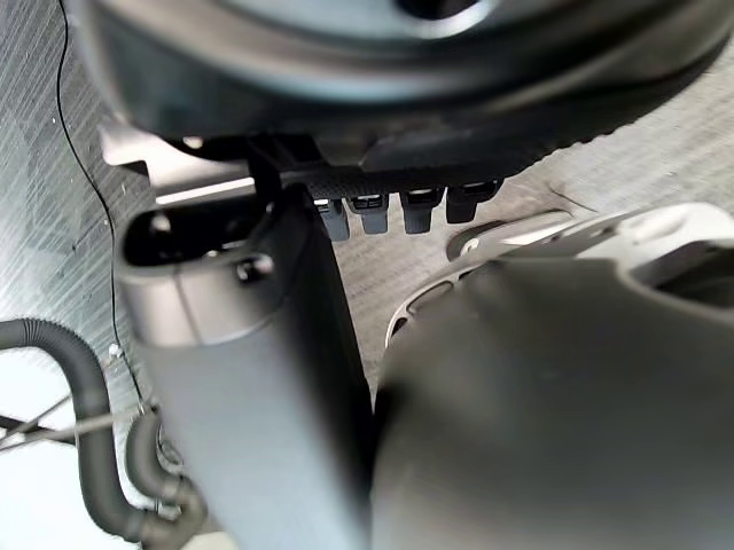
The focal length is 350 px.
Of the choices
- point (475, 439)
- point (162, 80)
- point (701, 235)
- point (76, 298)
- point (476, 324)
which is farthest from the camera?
point (76, 298)

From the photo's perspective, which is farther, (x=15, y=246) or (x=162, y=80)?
(x=15, y=246)

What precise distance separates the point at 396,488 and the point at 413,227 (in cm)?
9.9

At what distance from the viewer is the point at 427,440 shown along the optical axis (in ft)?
0.213

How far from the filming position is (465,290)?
4.34 inches

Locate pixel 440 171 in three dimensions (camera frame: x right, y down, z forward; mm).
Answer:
(17, -27, 86)

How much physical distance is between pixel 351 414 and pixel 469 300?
5.5 centimetres

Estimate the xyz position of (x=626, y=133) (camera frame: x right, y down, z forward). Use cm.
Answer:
(39.2, -22.7, 52.8)

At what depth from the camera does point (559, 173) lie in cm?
57.0

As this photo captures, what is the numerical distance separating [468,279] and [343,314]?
0.218ft

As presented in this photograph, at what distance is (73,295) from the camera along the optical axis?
1088 mm

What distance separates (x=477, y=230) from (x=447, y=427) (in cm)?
60.9

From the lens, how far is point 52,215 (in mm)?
1034

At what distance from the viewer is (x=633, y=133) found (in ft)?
1.721

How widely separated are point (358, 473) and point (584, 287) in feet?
0.265

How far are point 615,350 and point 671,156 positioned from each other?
2.082 feet

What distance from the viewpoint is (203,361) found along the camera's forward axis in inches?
1.93

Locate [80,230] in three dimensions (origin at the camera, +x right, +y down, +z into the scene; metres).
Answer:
(-0.858, -0.147, 1.009)

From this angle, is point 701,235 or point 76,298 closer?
point 701,235

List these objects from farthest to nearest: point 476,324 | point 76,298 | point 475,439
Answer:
point 76,298
point 476,324
point 475,439

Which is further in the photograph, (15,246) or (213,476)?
(15,246)

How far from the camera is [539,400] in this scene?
2.47 inches

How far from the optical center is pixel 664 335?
71mm
